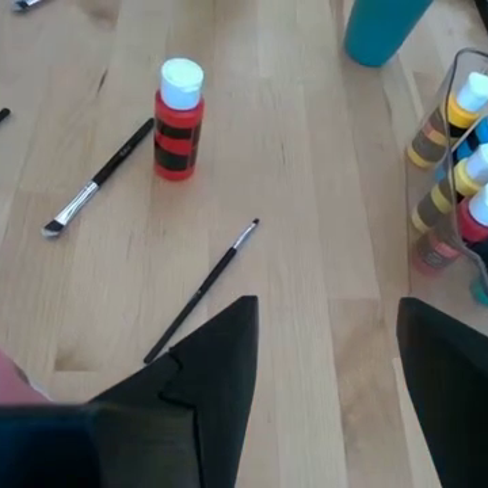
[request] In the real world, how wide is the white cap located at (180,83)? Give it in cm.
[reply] 2.6 centimetres
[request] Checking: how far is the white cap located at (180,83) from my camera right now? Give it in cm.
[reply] 28.3 centimetres
